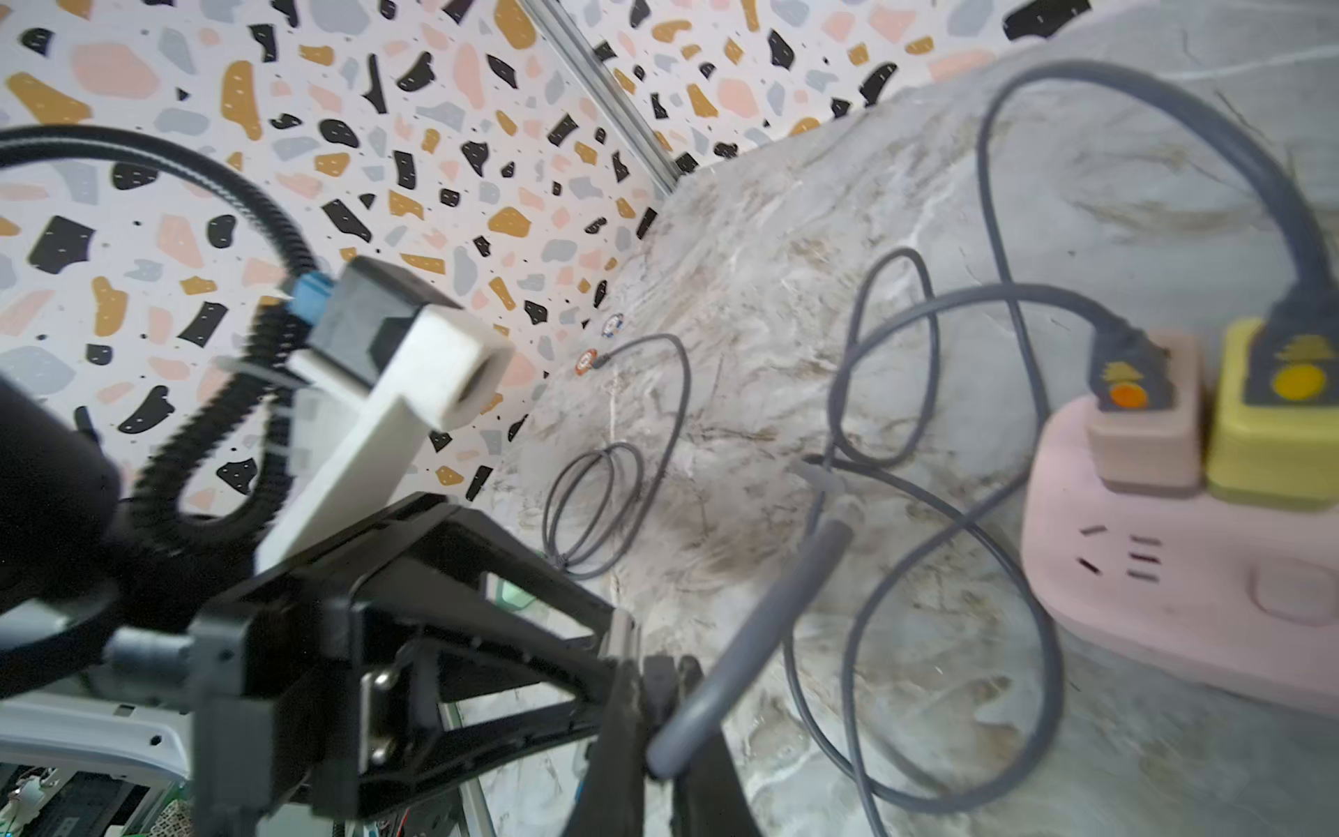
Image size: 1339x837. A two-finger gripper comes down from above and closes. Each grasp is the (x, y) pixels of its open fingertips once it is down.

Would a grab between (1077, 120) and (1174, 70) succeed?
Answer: Yes

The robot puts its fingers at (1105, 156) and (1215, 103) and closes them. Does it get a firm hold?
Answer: No

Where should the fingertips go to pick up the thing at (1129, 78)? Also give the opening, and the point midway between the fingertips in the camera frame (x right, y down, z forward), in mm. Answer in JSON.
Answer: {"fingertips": [[1088, 112], [1152, 73]], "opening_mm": 33, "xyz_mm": [297, -194, 302]}

